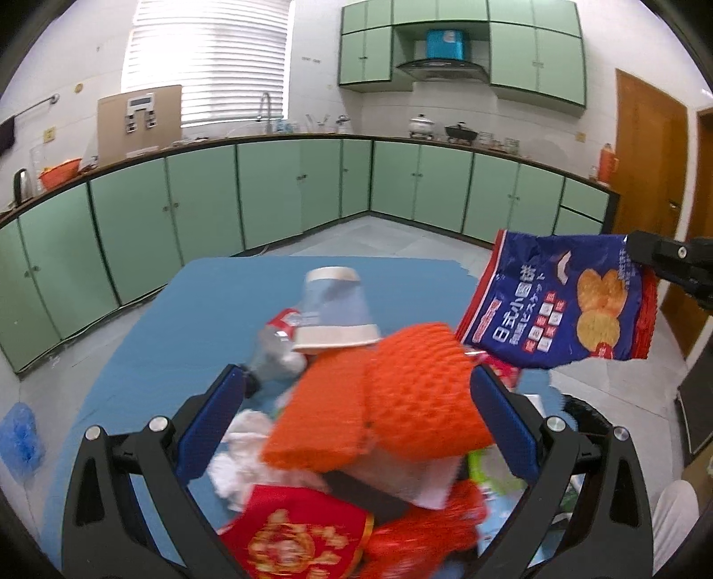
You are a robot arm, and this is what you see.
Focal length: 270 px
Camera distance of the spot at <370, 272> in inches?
18.4 inches
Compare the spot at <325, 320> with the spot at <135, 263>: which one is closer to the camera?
the spot at <325, 320>
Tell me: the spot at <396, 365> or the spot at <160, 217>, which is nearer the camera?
the spot at <396, 365>
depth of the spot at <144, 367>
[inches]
9.8 inches
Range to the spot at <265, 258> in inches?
19.8 inches
